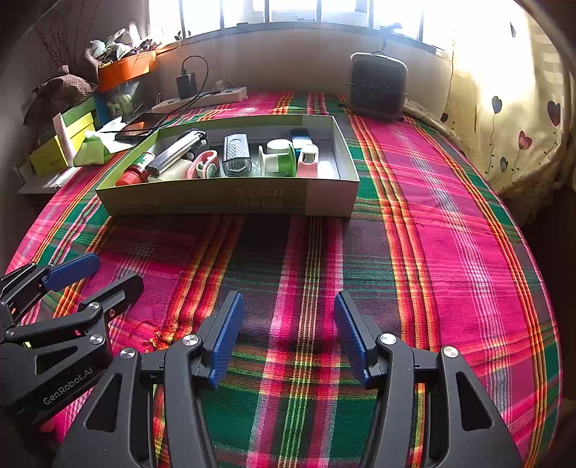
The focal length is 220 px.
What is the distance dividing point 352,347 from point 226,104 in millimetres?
493

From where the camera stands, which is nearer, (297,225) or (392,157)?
(297,225)

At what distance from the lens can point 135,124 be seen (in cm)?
32.8

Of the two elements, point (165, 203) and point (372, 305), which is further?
point (165, 203)

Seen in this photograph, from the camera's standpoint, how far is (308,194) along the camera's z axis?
0.153 metres

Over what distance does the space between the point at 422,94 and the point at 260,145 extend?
52.5cm

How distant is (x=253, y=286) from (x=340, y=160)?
14.7 cm

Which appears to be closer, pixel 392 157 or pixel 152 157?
pixel 152 157

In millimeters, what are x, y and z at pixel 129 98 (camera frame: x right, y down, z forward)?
(-468, -426, 429)

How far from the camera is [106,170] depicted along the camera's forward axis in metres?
0.258

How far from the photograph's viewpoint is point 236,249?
0.495 ft

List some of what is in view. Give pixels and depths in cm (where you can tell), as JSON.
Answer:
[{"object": "grey flashlight", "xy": [178, 152], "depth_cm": 18.9}, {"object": "shallow green cardboard box", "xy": [230, 201], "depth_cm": 16.1}, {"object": "green-and-white spool", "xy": [277, 158], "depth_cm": 18.1}, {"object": "curtain", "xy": [511, 108]}, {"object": "small pink bottle", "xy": [308, 160], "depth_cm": 19.2}]

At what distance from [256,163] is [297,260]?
0.128 meters

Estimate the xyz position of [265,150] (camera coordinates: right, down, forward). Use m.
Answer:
(-0.024, -0.105, 0.240)

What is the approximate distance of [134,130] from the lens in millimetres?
300

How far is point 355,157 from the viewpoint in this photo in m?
0.238

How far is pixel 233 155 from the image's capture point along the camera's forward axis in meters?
0.189

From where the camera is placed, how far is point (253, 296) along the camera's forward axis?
128mm
